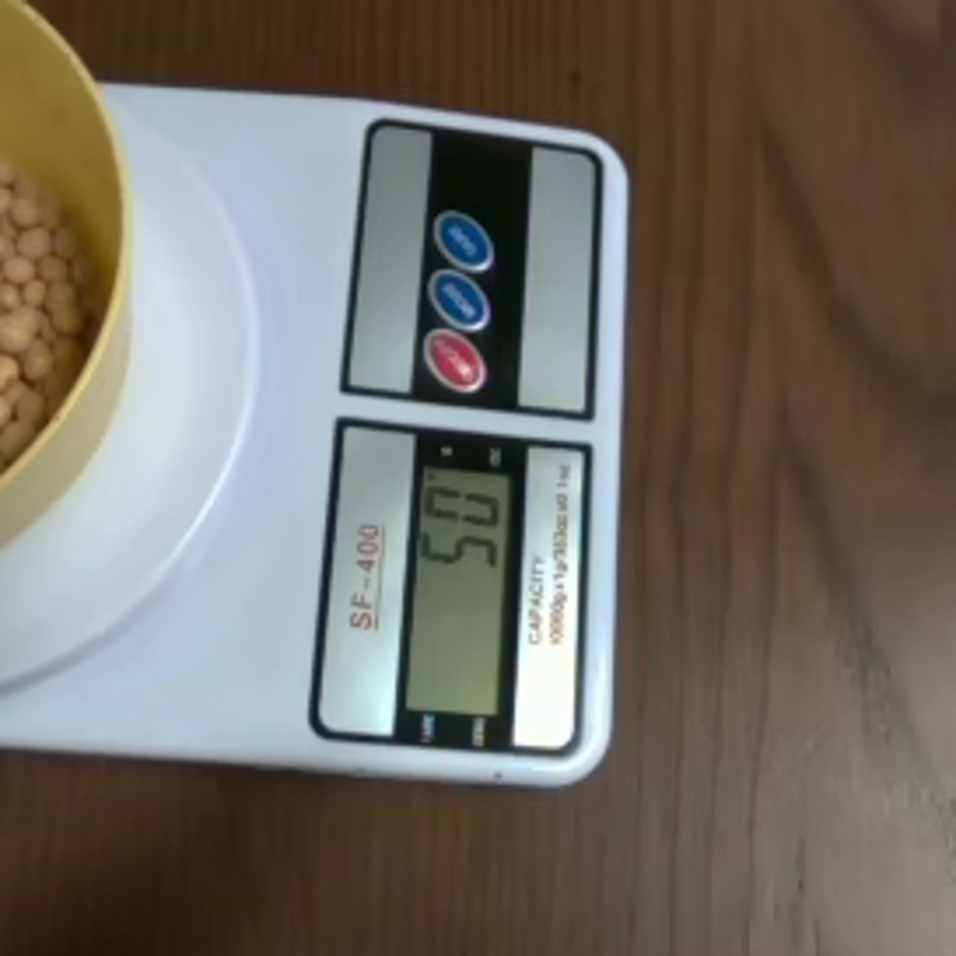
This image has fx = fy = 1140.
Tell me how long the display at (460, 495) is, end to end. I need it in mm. Probably 51 mm.
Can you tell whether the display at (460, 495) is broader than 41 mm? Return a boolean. false
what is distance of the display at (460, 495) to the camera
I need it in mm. Depth: 244 mm.
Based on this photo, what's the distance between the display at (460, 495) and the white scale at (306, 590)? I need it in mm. I'd say 39 mm.
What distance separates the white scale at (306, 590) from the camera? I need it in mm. 235 mm, roughly.
